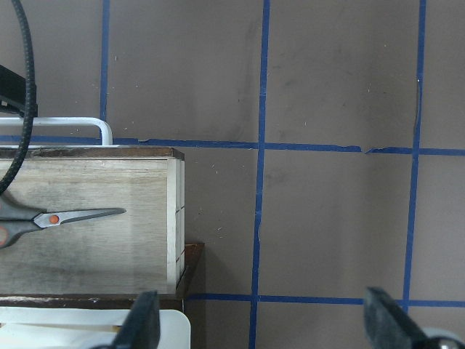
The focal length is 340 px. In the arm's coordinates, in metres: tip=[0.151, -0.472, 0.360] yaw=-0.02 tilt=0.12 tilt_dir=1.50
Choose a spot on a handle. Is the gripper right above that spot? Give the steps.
Handle: pixel (11, 229)
Spot straight below the gripper: (242, 216)
Gap right in the picture ≈ -0.263 m
Gap up in the picture ≈ 0.006 m (measured parallel to the ground, though from here the point appears below the landing spot)
Picture right, in the arm's axes = (cos(yaw), sin(yaw)) = (cos(-0.02), sin(-0.02)) = (1.000, -0.020)
Picture up, in the arm's axes = (-sin(yaw), cos(yaw)) = (0.020, 1.000)
Move = gap right × picture right + gap up × picture up = -0.263 × (1.000, -0.020) + 0.006 × (0.020, 1.000) = (-0.263, 0.011) m
Target = tip + move = (0.151, -0.472) + (-0.263, 0.011) = (-0.112, -0.461) m
Distance to move = √((-0.263)² + 0.011²) = 0.263 m
Lined up (within 0.02 m)? 0.263 ≥ 0.02, so no
